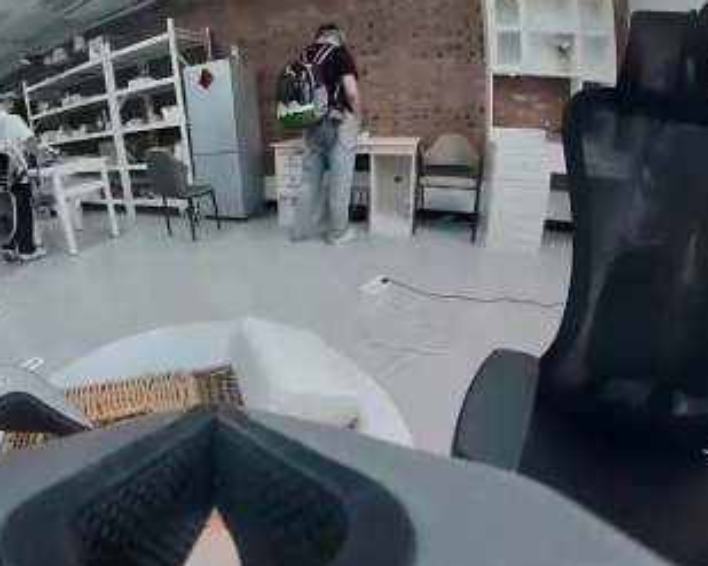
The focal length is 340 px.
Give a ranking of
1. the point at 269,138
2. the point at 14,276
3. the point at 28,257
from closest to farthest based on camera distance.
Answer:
the point at 14,276 → the point at 28,257 → the point at 269,138

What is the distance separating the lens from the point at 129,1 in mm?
2607

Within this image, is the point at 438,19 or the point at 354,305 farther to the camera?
the point at 438,19

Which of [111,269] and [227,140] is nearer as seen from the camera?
[111,269]

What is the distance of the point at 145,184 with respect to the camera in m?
3.486

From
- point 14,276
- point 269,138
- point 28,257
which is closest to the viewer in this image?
point 14,276

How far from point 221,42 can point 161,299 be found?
2.886m

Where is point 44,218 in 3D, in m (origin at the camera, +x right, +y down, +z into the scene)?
(-4.025, -0.786, 3.271)

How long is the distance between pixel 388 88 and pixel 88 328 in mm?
3048

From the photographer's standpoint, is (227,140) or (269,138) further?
(269,138)

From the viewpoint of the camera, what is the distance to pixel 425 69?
2807 millimetres

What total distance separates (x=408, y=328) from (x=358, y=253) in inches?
37.87

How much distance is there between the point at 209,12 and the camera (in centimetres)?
277.2

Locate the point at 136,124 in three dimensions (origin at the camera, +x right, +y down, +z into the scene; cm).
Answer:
(-222.2, -170.7, 291.1)

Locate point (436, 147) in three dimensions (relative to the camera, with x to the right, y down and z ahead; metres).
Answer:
(0.761, -1.138, 3.012)

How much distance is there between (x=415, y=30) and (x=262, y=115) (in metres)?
1.691

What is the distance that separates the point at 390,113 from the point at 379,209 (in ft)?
2.929

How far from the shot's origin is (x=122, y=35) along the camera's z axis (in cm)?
295.5

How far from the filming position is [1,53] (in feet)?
8.856

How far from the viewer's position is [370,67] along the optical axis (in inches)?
112.92

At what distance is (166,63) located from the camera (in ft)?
10.007

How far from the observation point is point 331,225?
270.4cm

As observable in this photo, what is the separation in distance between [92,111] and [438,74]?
13.688 feet
